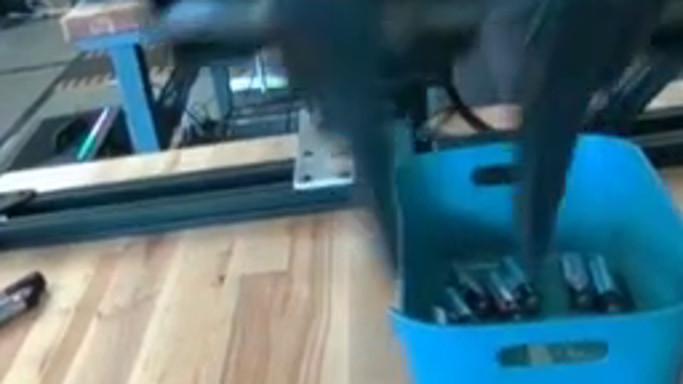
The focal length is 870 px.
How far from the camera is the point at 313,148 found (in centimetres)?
75.4

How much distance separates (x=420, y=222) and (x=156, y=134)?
4.298ft

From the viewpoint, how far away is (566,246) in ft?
1.829

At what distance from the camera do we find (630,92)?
2.199 feet

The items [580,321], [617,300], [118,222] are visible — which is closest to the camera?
[580,321]

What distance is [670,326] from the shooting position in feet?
1.227

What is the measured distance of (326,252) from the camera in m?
0.625

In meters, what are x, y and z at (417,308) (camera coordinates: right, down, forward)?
(0.044, 0.069, 0.512)

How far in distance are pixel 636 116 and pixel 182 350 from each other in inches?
15.18

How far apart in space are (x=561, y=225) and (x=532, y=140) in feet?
1.071

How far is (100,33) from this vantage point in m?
1.702

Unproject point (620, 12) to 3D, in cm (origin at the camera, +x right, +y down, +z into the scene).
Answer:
(7.2, -4.6, 23.8)

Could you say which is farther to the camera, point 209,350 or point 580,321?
point 209,350

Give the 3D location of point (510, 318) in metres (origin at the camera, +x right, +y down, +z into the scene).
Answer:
(0.098, 0.075, 0.511)

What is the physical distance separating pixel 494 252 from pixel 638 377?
0.191 metres

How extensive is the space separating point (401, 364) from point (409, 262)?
3.01 inches

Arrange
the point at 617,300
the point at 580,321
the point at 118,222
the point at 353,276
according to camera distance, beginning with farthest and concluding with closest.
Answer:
the point at 118,222
the point at 353,276
the point at 617,300
the point at 580,321

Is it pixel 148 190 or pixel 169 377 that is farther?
pixel 148 190

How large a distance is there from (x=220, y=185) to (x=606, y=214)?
32.7 cm

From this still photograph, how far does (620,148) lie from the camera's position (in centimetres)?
52.2

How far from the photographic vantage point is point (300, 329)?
1.761 feet

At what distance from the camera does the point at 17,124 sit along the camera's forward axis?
388.1 centimetres

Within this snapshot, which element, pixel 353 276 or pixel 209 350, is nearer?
pixel 209 350
